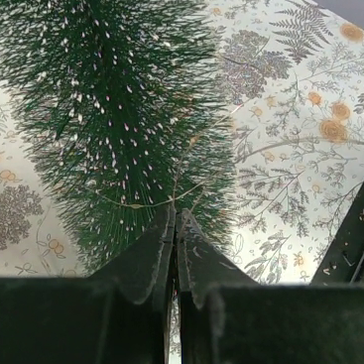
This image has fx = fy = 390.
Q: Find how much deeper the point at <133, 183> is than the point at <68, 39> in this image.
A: 0.041 m.
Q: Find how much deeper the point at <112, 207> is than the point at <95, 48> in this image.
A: 0.041 m.
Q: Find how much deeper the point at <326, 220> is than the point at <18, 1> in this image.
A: 0.303 m.
